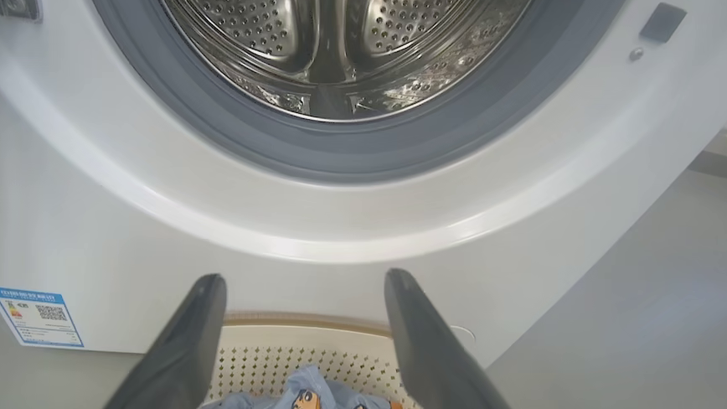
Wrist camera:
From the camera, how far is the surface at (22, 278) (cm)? 32.6cm or so.
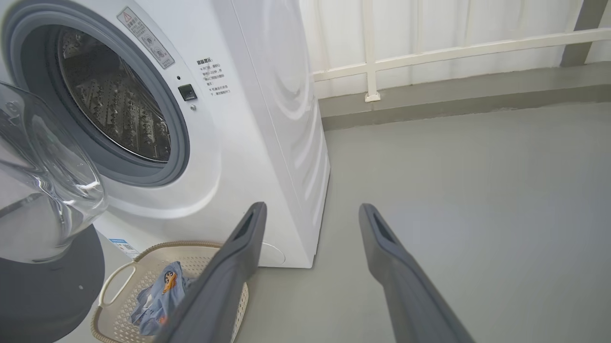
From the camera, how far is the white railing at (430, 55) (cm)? 97.4cm or so.
